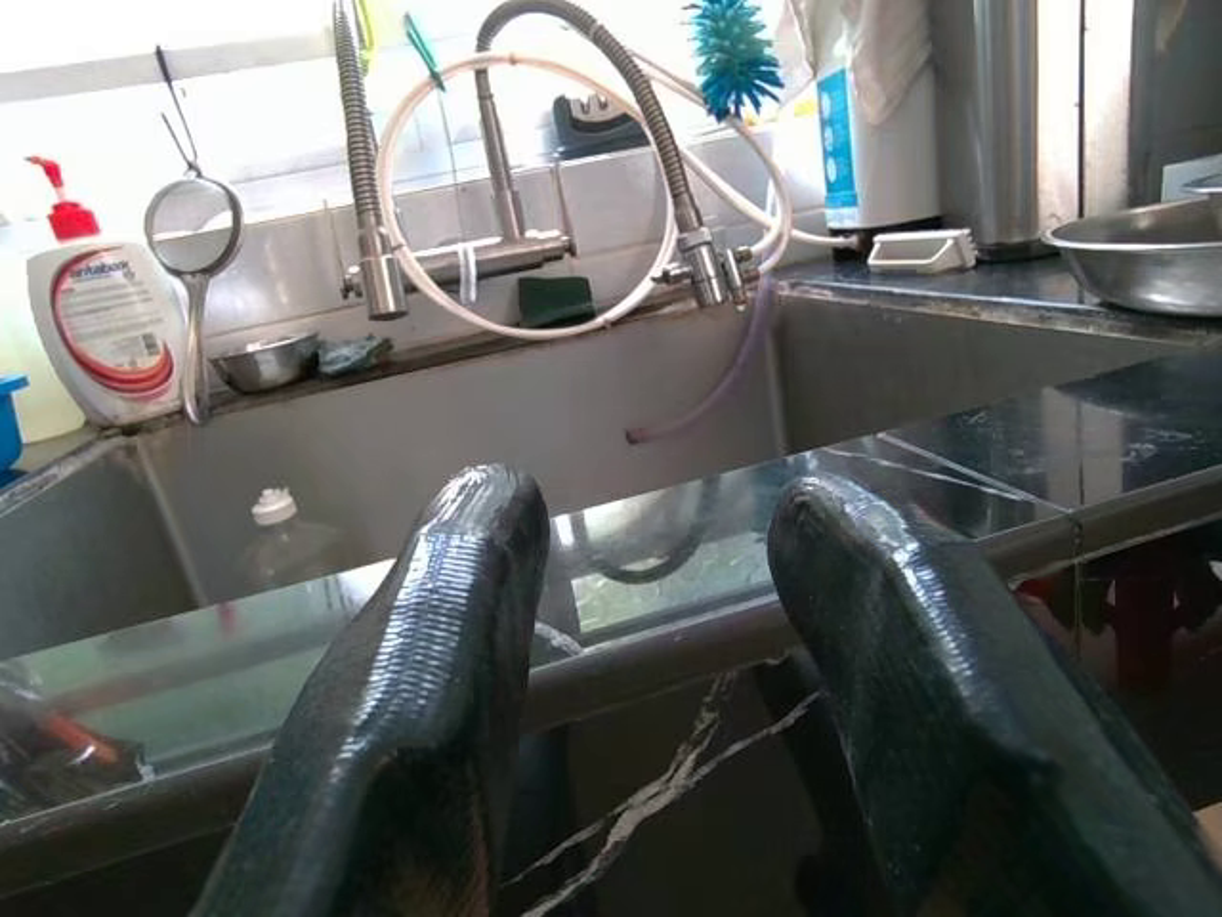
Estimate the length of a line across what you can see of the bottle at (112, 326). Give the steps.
True span ~ 18.5 cm
Endpoints: (47, 161), (149, 417)
Span in the image = sqrt((149 - 47)**2 + (417 - 161)**2) = 276 px
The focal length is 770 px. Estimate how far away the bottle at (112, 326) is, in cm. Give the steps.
Distance from the camera = focal length * true span / span in the image = 770 * 18.5 / 276 = 51.6 cm
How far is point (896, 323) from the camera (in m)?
0.475
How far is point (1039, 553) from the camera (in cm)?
17.3
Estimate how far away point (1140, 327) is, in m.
0.314
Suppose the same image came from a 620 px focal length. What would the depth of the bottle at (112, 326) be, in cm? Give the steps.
Distance from the camera = focal length * true span / span in the image = 620 * 18.5 / 276 = 41.6 cm
